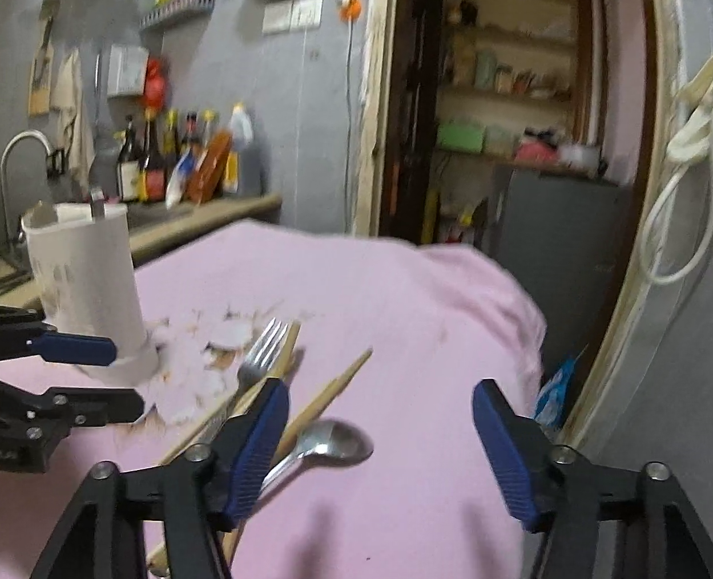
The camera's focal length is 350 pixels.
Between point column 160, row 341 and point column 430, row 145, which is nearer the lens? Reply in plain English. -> Should be point column 160, row 341.
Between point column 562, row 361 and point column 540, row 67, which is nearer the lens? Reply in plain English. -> Should be point column 562, row 361.
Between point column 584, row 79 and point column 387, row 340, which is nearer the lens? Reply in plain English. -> Should be point column 387, row 340.
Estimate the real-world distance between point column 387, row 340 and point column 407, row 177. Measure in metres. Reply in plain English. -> Close to 1.26 m.
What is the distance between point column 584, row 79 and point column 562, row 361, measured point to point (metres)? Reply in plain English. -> Roughly 1.50 m in a straight line.
